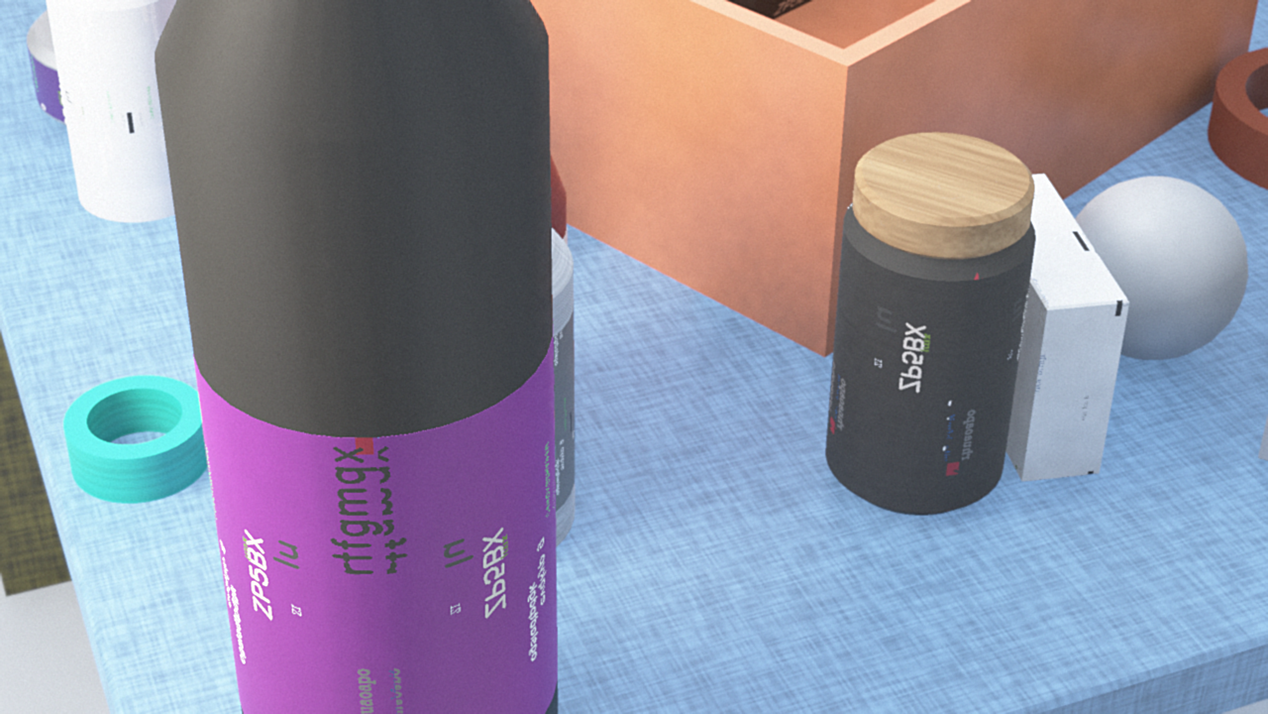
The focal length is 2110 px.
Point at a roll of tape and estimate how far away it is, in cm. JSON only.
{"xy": [136, 462], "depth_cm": 69.7}
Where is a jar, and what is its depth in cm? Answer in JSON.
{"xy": [929, 321], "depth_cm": 65.4}
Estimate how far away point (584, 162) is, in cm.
82.9
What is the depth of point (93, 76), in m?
0.814
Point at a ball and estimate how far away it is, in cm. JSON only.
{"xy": [1168, 263], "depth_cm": 73.7}
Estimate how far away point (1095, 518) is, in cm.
70.6
